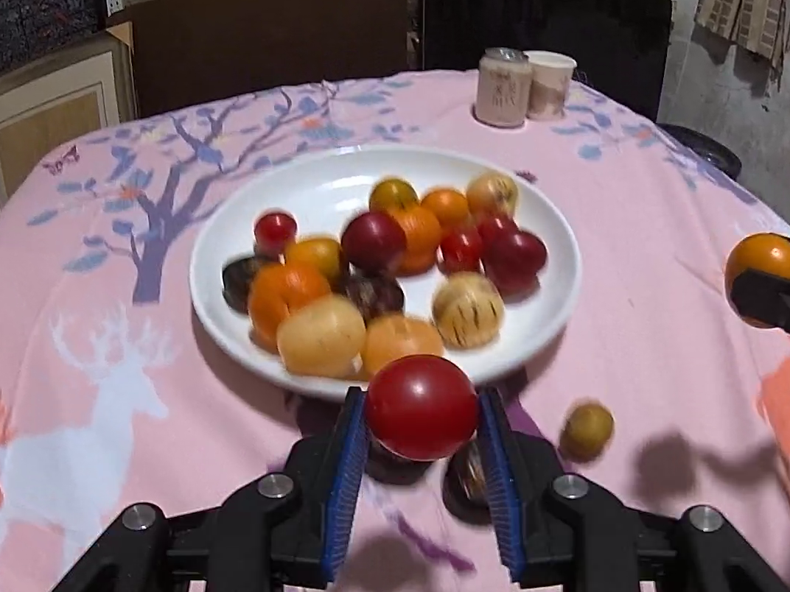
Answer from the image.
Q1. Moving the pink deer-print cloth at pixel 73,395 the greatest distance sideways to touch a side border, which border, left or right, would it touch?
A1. right

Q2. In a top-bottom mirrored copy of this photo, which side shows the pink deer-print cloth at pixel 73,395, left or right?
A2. left

